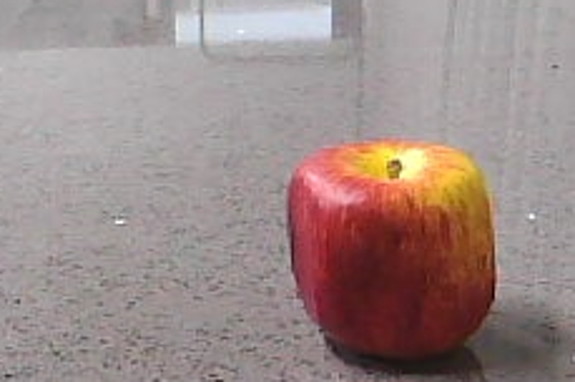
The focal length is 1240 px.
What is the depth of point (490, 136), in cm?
63.8
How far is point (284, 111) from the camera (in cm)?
70.1
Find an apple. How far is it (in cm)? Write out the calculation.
Location: (392, 234)
Edges: (391, 141), (391, 358)
Size in the image = 358 - 141 = 217 px
Real size ≈ 7.3 cm
Depth = focal length * real size / size in the image = 1240 * 7.3 / 217 = 41.7 cm
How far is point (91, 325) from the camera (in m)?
0.443
